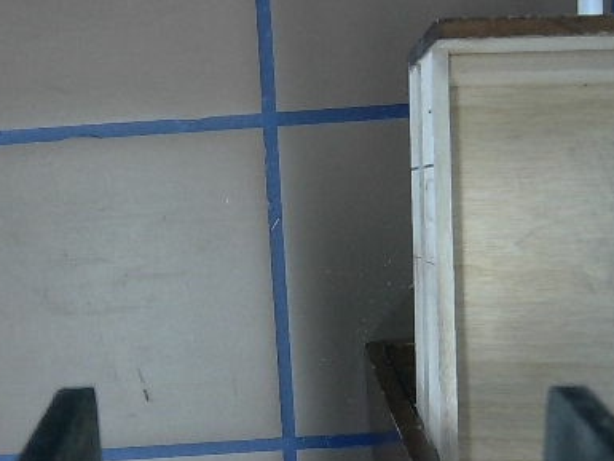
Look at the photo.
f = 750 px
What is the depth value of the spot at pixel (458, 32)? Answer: around 34.0 cm
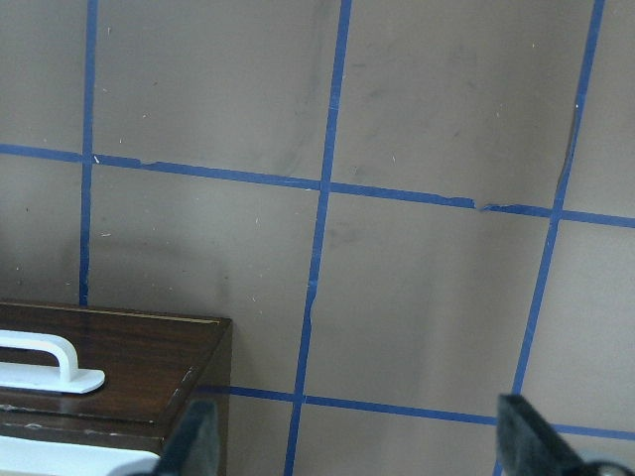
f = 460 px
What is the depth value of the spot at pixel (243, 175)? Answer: around 46.9 cm
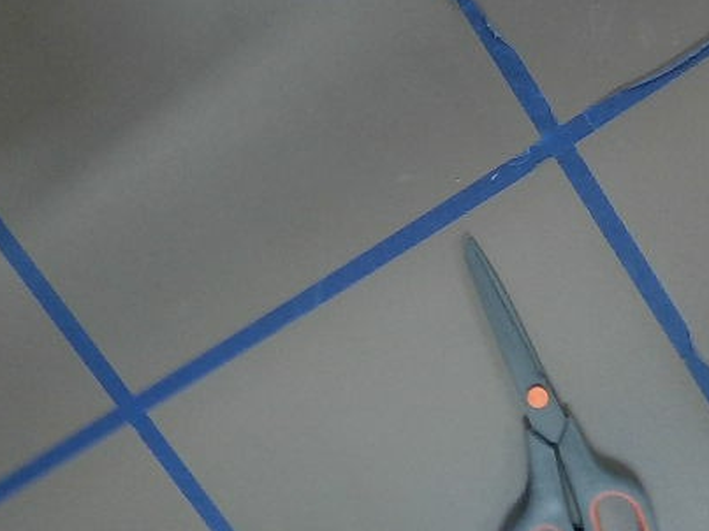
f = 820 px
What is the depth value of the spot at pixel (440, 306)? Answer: around 37.3 cm
